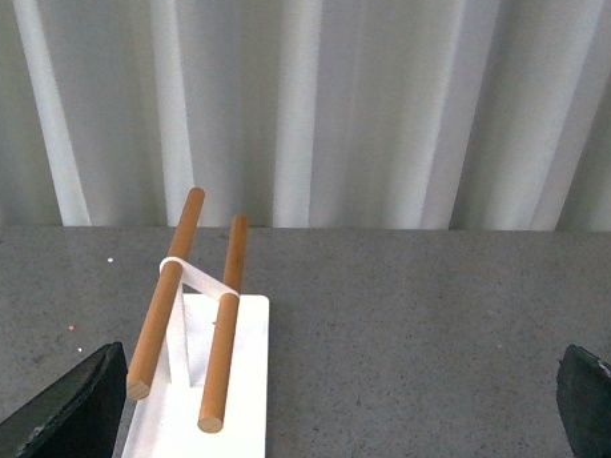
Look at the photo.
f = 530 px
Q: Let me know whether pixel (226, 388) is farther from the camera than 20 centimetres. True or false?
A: true
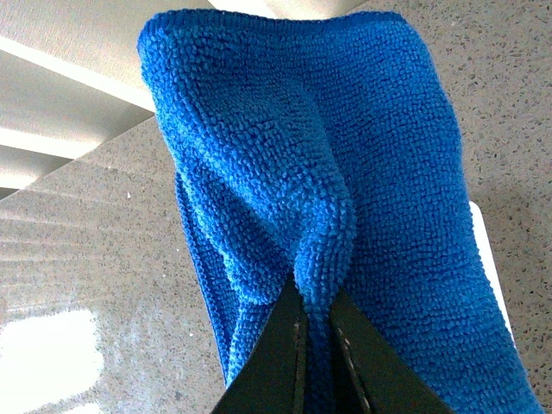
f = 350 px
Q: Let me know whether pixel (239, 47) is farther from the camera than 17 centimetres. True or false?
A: false
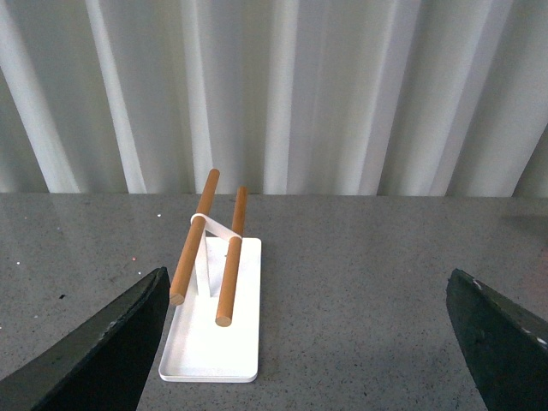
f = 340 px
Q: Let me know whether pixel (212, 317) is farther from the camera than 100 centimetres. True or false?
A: false
